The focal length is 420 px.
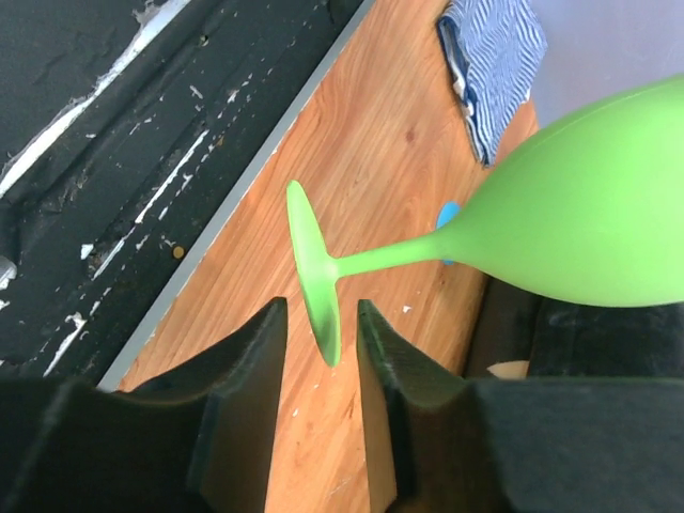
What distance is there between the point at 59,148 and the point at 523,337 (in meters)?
0.469

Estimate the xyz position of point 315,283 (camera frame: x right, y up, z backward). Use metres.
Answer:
(-0.008, -0.010, -0.139)

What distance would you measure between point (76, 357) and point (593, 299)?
0.738ft

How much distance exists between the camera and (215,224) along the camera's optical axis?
0.255 meters

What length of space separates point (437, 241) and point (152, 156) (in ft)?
0.508

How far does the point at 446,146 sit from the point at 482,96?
0.292 ft

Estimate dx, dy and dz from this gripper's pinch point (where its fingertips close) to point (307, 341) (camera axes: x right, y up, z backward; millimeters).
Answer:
(-18, -47, -169)

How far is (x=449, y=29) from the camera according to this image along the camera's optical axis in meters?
0.435

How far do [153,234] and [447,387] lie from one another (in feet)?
0.639

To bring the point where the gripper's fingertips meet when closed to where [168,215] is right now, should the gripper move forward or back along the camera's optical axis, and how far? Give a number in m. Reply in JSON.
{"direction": "forward", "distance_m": 0.079}

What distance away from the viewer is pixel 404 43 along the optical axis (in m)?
0.394

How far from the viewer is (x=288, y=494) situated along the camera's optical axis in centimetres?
31.3

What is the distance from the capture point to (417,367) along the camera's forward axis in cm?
8.4

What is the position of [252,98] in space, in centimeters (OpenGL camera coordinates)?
(-5.5, 9.9, -26.5)

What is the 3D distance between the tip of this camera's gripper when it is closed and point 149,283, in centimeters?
12.3

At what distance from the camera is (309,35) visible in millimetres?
302

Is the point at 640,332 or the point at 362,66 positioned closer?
the point at 362,66

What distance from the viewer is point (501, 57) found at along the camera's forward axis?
542mm

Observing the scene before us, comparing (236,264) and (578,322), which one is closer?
(236,264)

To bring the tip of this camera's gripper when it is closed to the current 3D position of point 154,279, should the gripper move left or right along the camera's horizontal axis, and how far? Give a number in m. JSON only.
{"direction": "left", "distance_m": 0.095}

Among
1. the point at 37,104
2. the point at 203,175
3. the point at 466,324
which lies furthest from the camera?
the point at 466,324

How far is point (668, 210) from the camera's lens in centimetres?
12.6

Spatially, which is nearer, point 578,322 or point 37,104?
point 37,104

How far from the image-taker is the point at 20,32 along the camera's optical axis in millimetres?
169

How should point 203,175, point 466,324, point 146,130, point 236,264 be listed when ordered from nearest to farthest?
point 146,130
point 203,175
point 236,264
point 466,324

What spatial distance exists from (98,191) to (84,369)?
0.284ft

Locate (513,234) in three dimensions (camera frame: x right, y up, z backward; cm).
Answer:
(6.1, 0.7, -14.6)
